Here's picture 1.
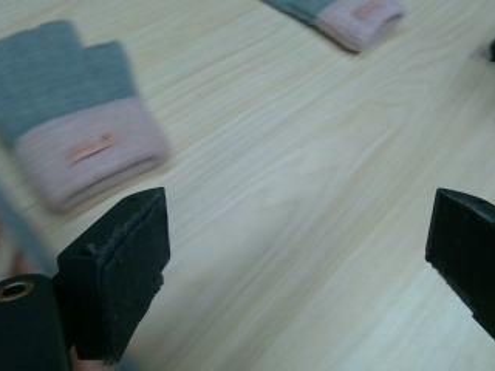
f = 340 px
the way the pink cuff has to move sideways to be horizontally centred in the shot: right.
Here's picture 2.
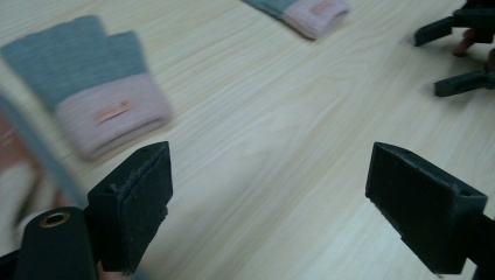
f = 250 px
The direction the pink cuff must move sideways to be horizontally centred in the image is right.
